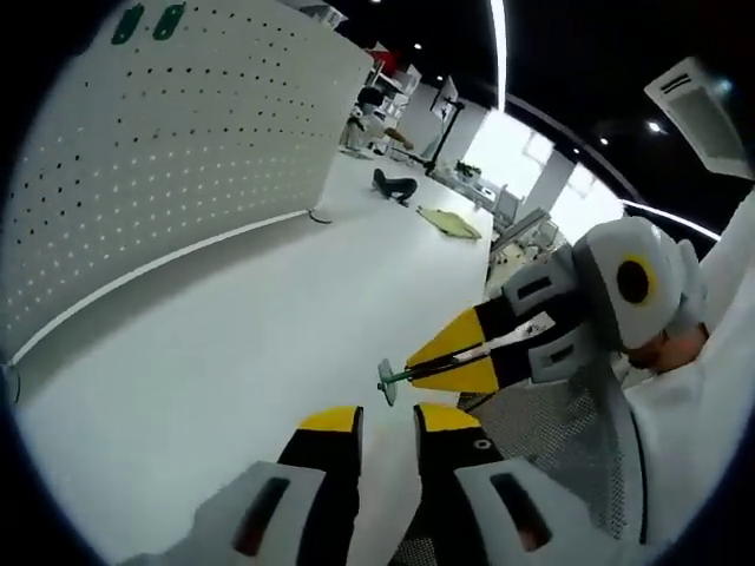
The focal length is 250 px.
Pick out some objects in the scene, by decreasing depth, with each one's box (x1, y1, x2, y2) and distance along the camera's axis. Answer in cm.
gray mesh chair: [532, 219, 559, 251]; 401.5 cm
green potted plant: [455, 160, 481, 183]; 348.2 cm
gray mesh chair: [493, 185, 521, 233]; 333.1 cm
yellow-green cloth: [418, 206, 481, 239]; 87.1 cm
black object: [373, 169, 418, 205]; 85.0 cm

